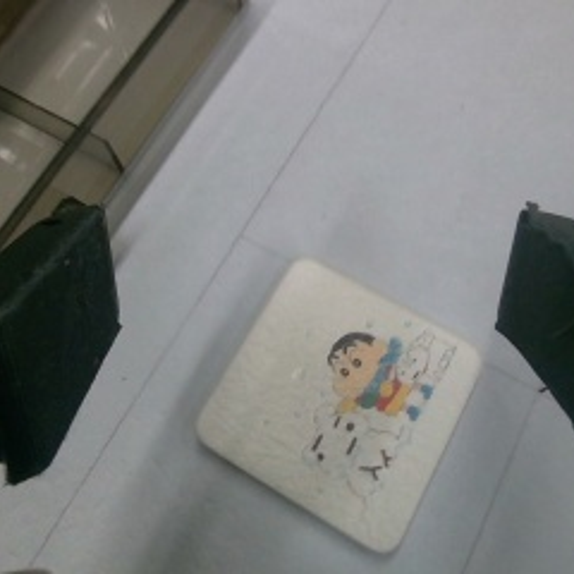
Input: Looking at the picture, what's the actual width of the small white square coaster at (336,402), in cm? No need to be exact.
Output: 6
